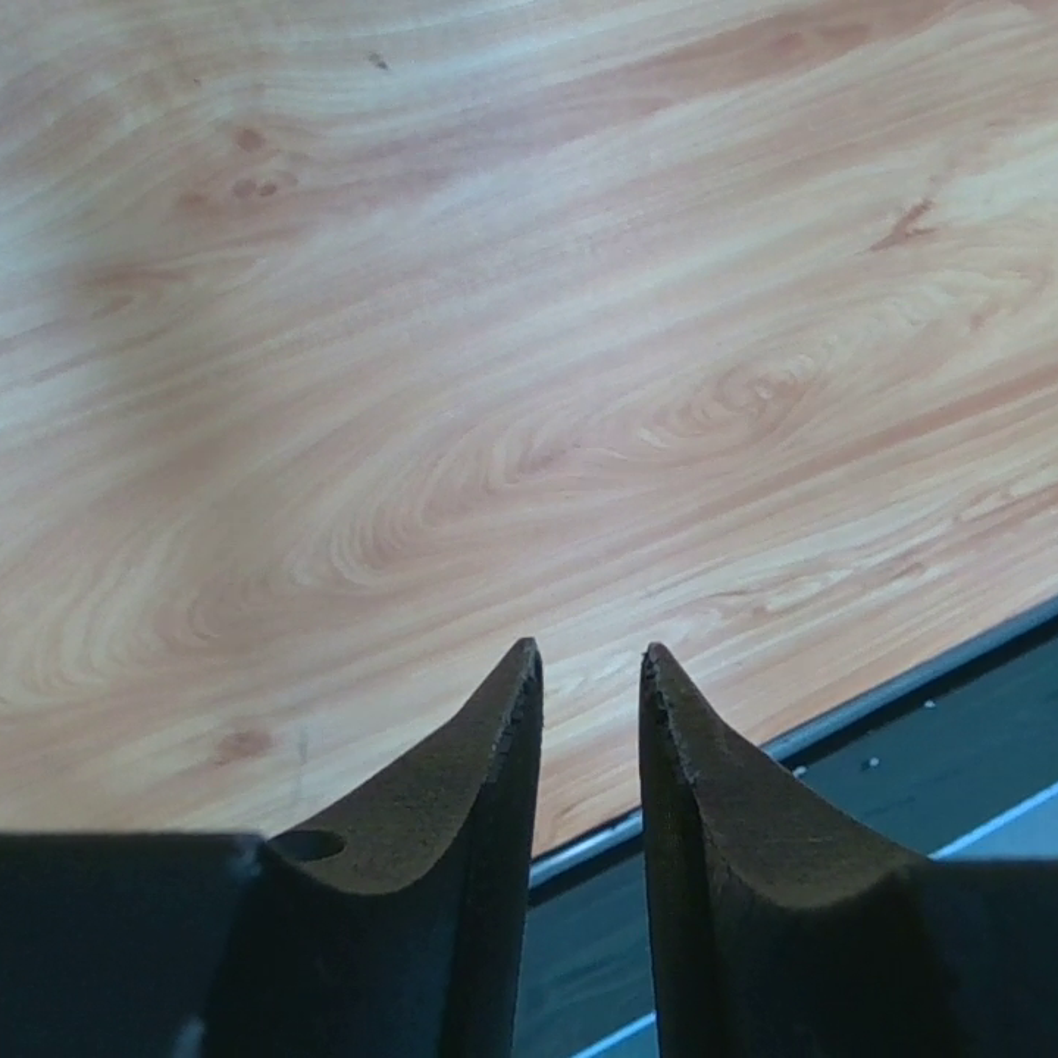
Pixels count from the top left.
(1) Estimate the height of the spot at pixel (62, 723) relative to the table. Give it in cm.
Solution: 0.0 cm.
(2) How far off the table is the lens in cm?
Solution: 24.0 cm.
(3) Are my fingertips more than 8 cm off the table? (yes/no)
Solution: Yes.
